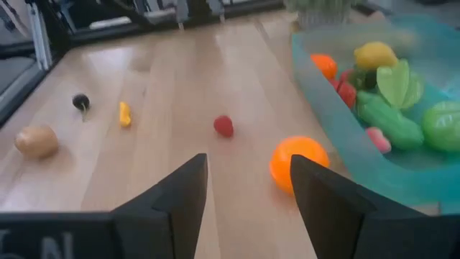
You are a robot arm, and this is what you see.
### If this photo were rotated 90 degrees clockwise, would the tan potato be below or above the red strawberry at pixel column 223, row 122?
above

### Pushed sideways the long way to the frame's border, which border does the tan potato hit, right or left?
right

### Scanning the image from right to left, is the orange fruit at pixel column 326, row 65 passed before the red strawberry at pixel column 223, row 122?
yes

